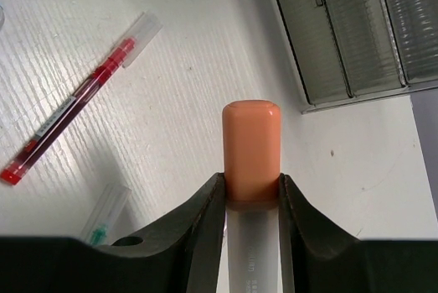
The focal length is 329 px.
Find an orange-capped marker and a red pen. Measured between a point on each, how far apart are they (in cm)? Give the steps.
Orange-capped marker: at (250, 145), depth ≈ 12.8 cm
Red pen: at (73, 103), depth ≈ 19.6 cm
Offset in the image plane ≈ 11.3 cm
Depth offset = 19.6 - 12.8 = 6.8 cm
Total distance = √(offset in the image plane² + depth offset²) = √(11.3² + 6.8²) = 13.2 cm
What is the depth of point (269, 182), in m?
0.133
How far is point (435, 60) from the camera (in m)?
0.237
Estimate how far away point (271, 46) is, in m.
0.318
